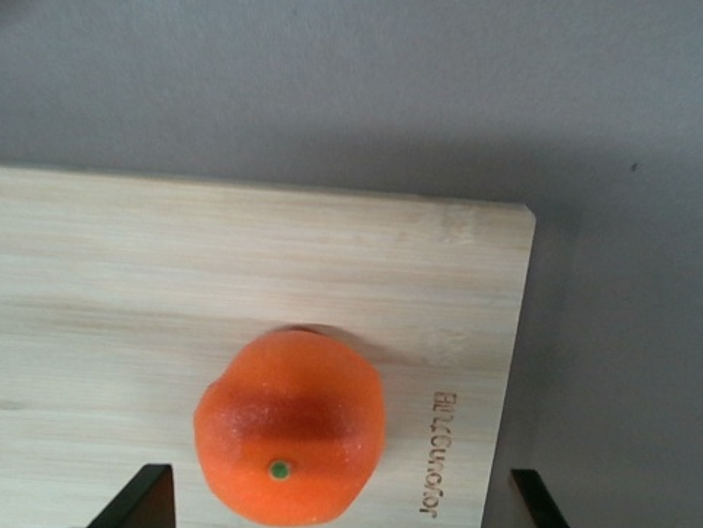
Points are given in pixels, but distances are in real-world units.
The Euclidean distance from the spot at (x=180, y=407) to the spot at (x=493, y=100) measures 190 millimeters.
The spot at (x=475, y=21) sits 220 millimeters from the camera.
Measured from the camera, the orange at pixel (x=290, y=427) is 199 millimeters away.
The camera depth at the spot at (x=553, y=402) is 266 millimeters.
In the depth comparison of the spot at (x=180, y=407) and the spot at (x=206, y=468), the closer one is the spot at (x=206, y=468).
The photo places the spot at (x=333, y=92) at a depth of 229 millimeters.
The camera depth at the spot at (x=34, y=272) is 240 millimeters.
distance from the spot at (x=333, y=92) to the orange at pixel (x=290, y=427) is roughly 130 millimeters
